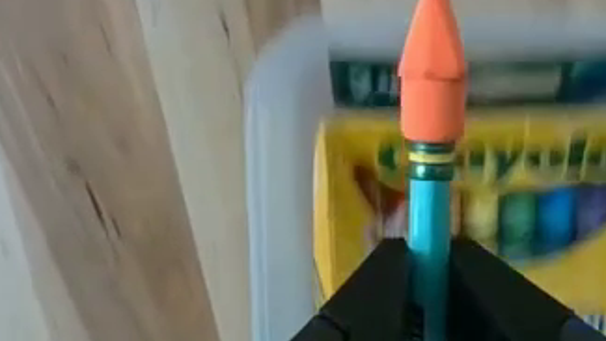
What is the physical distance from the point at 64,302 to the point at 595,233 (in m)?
0.132

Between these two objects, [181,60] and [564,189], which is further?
[181,60]

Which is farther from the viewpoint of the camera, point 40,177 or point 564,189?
point 40,177

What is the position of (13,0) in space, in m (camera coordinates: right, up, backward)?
(-0.069, 0.041, -0.155)

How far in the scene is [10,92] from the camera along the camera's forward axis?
158 millimetres

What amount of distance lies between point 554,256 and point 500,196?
0.016 metres

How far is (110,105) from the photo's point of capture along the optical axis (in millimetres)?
155

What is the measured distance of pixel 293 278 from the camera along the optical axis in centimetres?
15.6

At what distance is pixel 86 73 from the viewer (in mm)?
155

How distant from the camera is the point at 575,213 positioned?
0.114 metres

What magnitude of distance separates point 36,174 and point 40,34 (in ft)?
0.114

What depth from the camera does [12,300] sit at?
0.167 m

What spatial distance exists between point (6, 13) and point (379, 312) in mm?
127

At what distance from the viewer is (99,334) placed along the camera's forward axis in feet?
0.542

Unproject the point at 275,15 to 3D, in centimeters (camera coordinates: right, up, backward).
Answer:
(-0.6, 3.7, -14.6)

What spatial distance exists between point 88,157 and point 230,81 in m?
0.041

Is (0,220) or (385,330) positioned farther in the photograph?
(0,220)

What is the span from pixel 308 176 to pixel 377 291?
72 mm

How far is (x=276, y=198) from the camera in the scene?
0.153 m

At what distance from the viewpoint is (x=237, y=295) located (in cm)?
15.8

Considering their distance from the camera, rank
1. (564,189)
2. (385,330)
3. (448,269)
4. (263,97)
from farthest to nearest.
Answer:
(263,97), (564,189), (448,269), (385,330)

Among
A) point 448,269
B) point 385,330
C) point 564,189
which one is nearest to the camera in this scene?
point 385,330

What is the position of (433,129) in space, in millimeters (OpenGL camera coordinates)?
(19, 6, -88)
